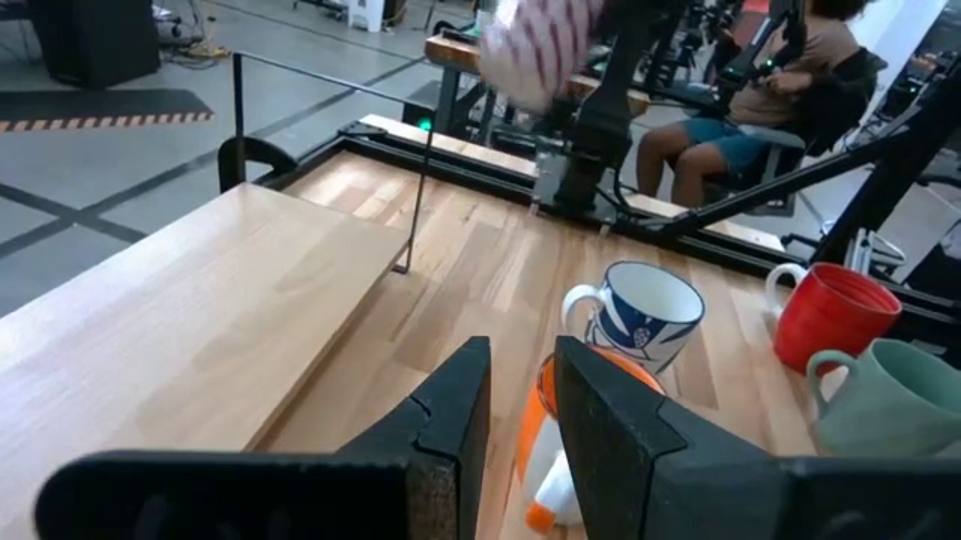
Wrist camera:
Would pulling the orange mug at [551, 507] toward the pale green mug at [889, 417] mean dragging it to the right in the image? yes
To blur out the blue mug at [646, 335] for privacy, which half of the image should I blur, right or left? right
With view-space z negative in front of the camera, would the pale green mug at [889, 417] or the orange mug at [551, 507] have a z of smaller magnitude? Answer the pale green mug at [889, 417] or the orange mug at [551, 507]. the orange mug
To bring the camera into contact with one of the orange mug at [551, 507] or the blue mug at [646, 335], which needs more travel? the blue mug
If the gripper pulled the blue mug at [646, 335] sideways toward itself, which way would the blue mug at [646, 335] slide, left or right, from the camera's view? left
In standard image coordinates, where y grows downward, which of the blue mug at [646, 335] or the pale green mug at [889, 417] has the larger y value? the pale green mug
